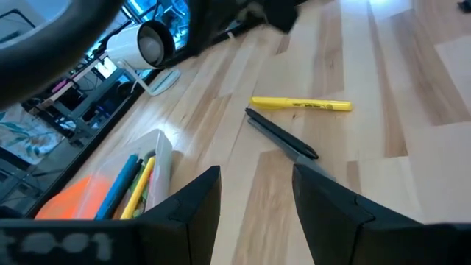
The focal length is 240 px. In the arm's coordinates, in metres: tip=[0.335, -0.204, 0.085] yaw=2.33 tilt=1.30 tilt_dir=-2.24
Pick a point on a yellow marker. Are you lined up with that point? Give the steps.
Yellow marker: at (302, 104)
Going straight down, the gripper lands at: (317, 263)
Gap right in the picture ≈ 0.031 m (as if seen from straight overhead; perspective puts the point's pixel left of the landing spot)
Gap up in the picture ≈ 0.166 m
Picture right, in the arm's axes = (cos(yaw), sin(yaw)) = (cos(2.33), sin(2.33)) = (-0.688, 0.725)
Picture up, in the arm's axes = (-sin(yaw), cos(yaw)) = (-0.725, -0.688)
Move = gap right × picture right + gap up × picture up = 0.031 × (-0.688, 0.725) + 0.166 × (-0.725, -0.688) = (-0.142, -0.092) m
Goal = tip + move = (0.335, -0.204) + (-0.142, -0.092) = (0.193, -0.296) m
Length of the move = √((-0.142)² + (-0.092)²) = 0.169 m
Lined up (within 0.02 m)? 0.169 ≥ 0.02, so no
